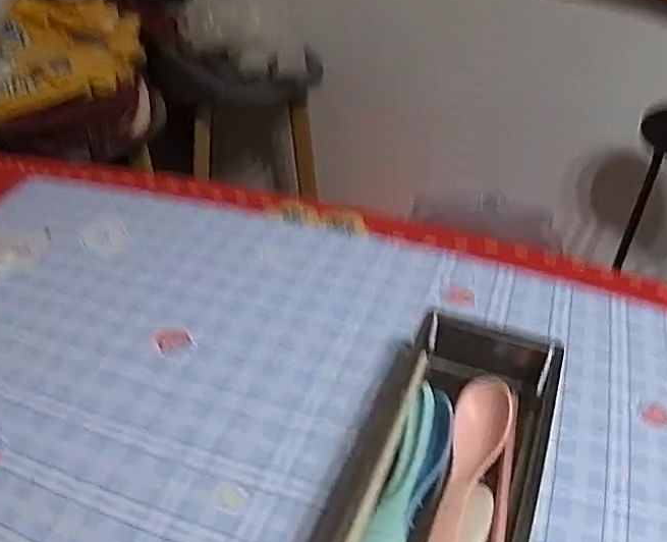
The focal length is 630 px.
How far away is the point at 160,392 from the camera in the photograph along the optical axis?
0.404 meters

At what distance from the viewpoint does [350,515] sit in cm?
29.6

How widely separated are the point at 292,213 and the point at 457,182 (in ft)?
2.618

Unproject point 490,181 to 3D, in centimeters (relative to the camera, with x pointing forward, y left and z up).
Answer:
(129.7, -32.7, 19.5)

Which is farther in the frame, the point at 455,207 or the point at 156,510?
the point at 455,207

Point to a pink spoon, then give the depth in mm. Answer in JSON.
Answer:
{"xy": [469, 473], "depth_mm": 328}

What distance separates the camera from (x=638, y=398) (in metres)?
0.408

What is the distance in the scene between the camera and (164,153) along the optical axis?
1119 millimetres

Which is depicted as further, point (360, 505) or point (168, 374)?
point (168, 374)

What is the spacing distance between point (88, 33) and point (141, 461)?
85.1 centimetres

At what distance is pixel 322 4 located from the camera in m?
1.206

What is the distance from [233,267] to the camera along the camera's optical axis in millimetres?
522

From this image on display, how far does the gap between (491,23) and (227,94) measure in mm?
515

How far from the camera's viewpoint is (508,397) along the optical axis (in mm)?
364

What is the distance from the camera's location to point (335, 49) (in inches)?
49.13

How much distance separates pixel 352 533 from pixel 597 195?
1.123 m

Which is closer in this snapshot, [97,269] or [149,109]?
[97,269]

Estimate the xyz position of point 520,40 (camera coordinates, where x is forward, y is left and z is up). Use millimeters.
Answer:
(1121, -347, 457)
